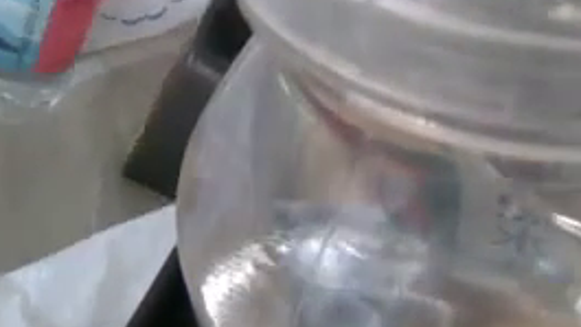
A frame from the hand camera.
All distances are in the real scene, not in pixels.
Operator: how far away is point x=23, y=314 from point x=60, y=319
Reply in plain English.
Robot: It's about 1.2 cm.
Operator: Which sits in front relative to the camera, point x=191, y=82 or point x=60, y=319? Reply in plain English.
Robot: Pretty sure it's point x=60, y=319.
Operator: How far off is point x=143, y=174 from whoever took this picture? Reply in plain English.
Robot: Estimated at 35.3 cm.
Operator: Who is nearer to the camera, point x=23, y=314 or point x=82, y=233? Reply in plain English.
Robot: I'd say point x=23, y=314.
